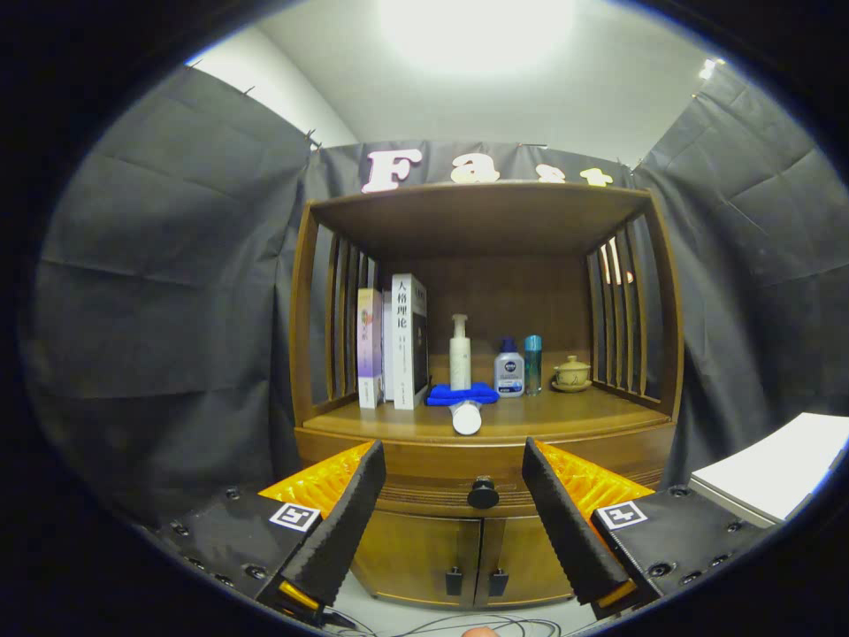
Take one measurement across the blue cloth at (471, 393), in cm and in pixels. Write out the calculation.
Physical size ≈ 12.5 cm
Edge pixels: (428, 395), (496, 392)
Size in the image = √((496 - 428)² + (395 - 392)²) = 68 px
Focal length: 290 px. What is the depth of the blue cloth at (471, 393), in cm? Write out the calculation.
Distance = focal length · physical size / size in the image = 290 · 12.5 / 68 = 53.3 cm
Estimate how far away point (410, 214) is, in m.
0.44
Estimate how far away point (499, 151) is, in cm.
129.9
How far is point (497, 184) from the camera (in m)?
0.36
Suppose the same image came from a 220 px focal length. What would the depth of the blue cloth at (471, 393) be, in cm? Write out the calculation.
Distance = focal length · physical size / size in the image = 220 · 12.5 / 68 = 40.4 cm
